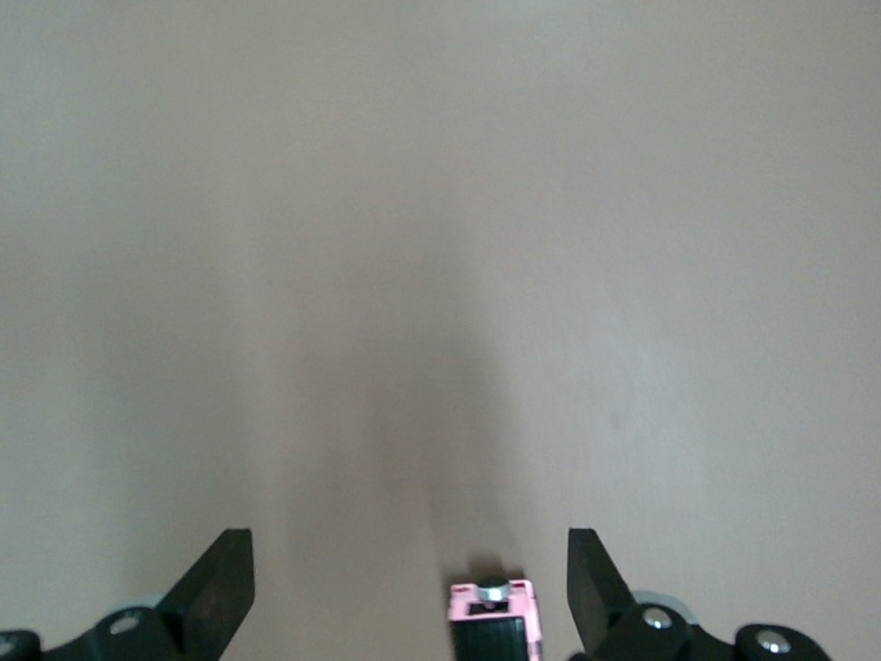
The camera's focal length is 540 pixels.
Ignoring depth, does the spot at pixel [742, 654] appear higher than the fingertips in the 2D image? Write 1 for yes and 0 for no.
0
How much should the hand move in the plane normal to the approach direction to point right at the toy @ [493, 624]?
right 38 mm; down 115 mm
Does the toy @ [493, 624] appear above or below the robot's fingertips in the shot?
below
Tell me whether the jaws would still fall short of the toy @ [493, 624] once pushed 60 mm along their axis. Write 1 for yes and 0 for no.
1
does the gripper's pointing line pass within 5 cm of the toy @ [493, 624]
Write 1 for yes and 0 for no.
0
